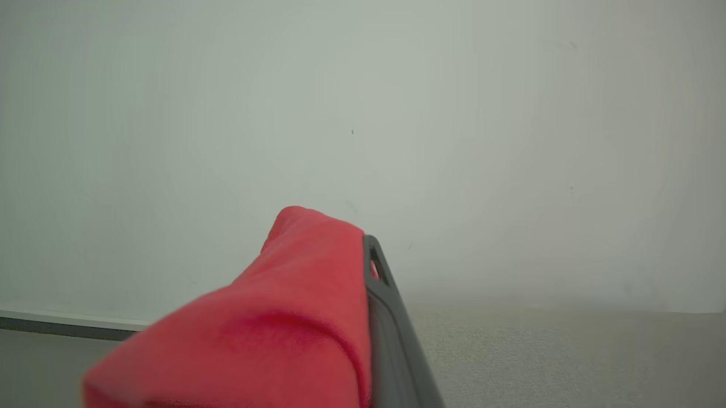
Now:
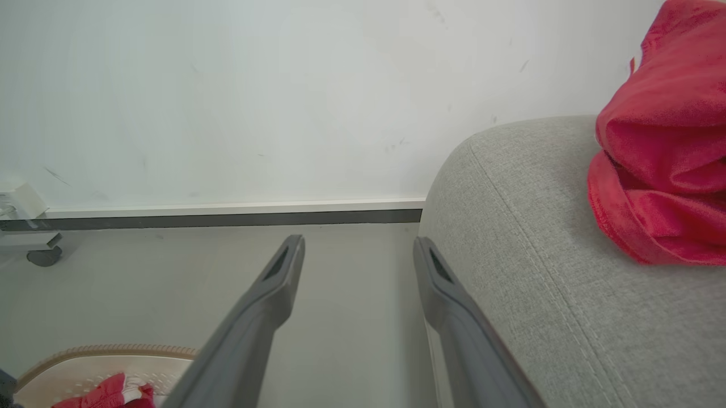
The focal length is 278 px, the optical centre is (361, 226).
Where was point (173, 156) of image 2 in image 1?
[123, 275]
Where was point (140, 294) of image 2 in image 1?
out of view
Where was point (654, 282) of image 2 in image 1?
out of view
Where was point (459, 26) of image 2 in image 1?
[377, 218]
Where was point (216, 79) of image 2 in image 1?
[184, 224]
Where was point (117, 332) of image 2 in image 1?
out of view
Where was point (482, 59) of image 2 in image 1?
[393, 239]
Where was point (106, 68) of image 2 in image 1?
[86, 199]
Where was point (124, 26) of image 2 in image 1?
[115, 174]
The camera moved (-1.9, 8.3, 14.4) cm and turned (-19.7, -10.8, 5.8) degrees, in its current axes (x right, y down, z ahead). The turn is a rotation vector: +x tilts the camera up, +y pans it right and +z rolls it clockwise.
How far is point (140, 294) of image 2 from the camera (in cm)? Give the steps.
Same point in image 1: out of view, so can't triangulate
Depth ≈ 57.3 cm
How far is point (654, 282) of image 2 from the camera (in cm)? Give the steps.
Same point in image 1: out of view, so can't triangulate
Depth ≈ 12.9 cm
